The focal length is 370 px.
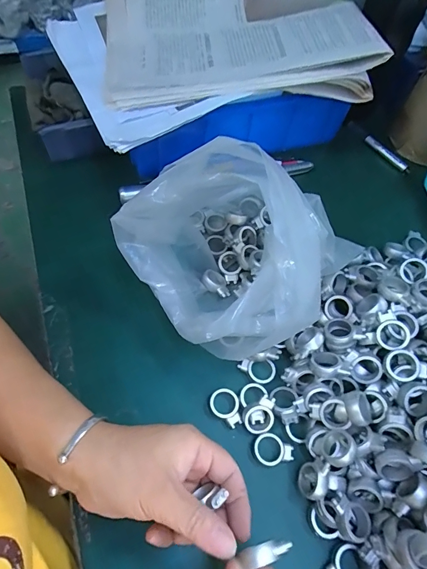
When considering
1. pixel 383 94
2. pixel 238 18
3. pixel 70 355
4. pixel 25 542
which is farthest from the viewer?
pixel 383 94

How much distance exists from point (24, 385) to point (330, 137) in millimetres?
450

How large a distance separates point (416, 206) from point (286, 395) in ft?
1.05

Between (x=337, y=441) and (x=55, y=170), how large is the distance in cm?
41.3

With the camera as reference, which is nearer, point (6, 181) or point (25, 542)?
point (25, 542)

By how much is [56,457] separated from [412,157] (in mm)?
520

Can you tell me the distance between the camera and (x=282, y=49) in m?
0.38

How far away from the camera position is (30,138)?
0.41 meters

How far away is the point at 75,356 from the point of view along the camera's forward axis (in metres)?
0.34

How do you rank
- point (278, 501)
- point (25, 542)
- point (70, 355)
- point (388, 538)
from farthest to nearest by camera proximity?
point (70, 355)
point (278, 501)
point (388, 538)
point (25, 542)

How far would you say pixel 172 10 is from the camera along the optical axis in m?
0.41

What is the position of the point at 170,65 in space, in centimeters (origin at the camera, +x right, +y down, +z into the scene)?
(-4.5, -22.5, 38.2)

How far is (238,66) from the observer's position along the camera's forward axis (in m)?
0.38

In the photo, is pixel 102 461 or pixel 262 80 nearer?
pixel 102 461

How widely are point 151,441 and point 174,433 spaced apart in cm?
1.7

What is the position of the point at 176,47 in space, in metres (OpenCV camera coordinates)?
(-0.040, -0.253, 0.398)

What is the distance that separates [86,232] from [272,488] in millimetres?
325

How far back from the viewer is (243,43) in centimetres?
39.7

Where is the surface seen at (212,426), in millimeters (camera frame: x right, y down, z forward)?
(-2, 125, 325)

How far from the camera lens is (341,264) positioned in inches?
13.86

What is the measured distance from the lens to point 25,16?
168.4 centimetres

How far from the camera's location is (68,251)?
15.93 inches
